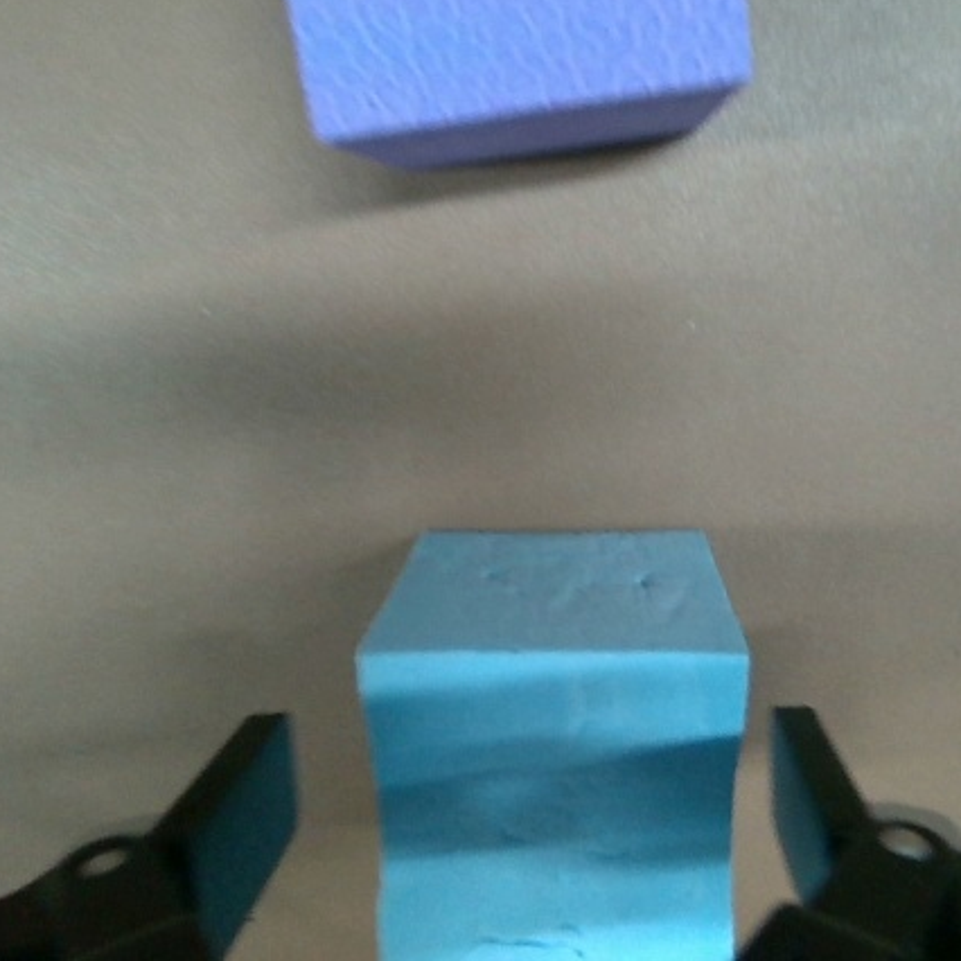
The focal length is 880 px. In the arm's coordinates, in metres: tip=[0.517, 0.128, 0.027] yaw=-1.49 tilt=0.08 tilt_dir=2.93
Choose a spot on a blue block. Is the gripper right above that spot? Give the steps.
Blue block: at (549, 747)
Where the gripper would land: (534, 741)
Gap right in the picture ≈ 0.005 m
Gap up in the picture ≈ 0.016 m
Picture right, in the arm's axes = (cos(yaw), sin(yaw)) = (cos(-1.49), sin(-1.49)) = (0.081, -0.997)
Picture up, in the arm's axes = (-sin(yaw), cos(yaw)) = (0.997, 0.081)
Move = gap right × picture right + gap up × picture up = 0.005 × (0.081, -0.997) + 0.016 × (0.997, 0.081) = (0.016, -0.004) m
Goal = tip + move = (0.517, 0.128) + (0.016, -0.004) = (0.533, 0.124) m
Length of the move = √(0.016² + (-0.004)²) = 0.016 m
Lined up (within 0.02 m)? 0.016 < 0.02, so yes
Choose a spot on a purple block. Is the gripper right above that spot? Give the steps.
Purple block: at (504, 16)
Where the gripper would land: (534, 741)
Gap right in the picture ≈ 0.002 m
Gap up in the picture ≈ 0.120 m
Picture right, in the arm's axes = (cos(yaw), sin(yaw)) = (cos(-1.49), sin(-1.49)) = (0.081, -0.997)
Picture up, in the arm's axes = (-sin(yaw), cos(yaw)) = (0.997, 0.081)
Move = gap right × picture right + gap up × picture up = 0.002 × (0.081, -0.997) + 0.120 × (0.997, 0.081) = (0.120, 0.008) m
Goal = tip + move = (0.517, 0.128) + (0.120, 0.008) = (0.637, 0.136) m
Length of the move = √(0.120² + 0.008²) = 0.120 m
Lined up (within 0.02 m)? 0.120 ≥ 0.02, so no
